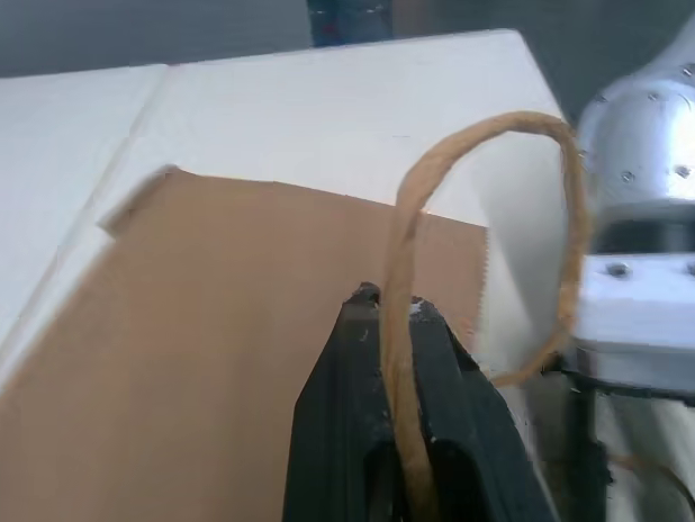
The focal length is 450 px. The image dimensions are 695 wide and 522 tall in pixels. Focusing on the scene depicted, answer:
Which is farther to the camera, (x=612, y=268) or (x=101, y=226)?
(x=101, y=226)

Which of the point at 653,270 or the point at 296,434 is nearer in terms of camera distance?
the point at 296,434

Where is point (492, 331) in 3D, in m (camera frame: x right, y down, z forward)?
(0.078, 0.038, 0.238)

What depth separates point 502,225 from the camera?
28.5 cm

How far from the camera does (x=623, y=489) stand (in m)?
0.184

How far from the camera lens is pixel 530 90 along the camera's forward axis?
0.393m

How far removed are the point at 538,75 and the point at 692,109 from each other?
0.252m

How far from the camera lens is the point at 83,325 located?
0.824 ft

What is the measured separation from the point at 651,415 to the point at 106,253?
12.94 inches

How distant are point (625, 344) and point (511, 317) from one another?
0.113 m

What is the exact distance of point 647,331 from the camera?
5.00 inches

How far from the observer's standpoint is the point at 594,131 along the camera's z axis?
8.13 inches

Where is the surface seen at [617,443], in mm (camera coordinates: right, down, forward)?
(120, 82, 195)

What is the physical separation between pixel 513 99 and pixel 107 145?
0.371m

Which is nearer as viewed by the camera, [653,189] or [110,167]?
[653,189]

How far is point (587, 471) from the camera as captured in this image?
0.564 feet

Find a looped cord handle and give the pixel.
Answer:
[480, 138]

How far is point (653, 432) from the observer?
0.196 m
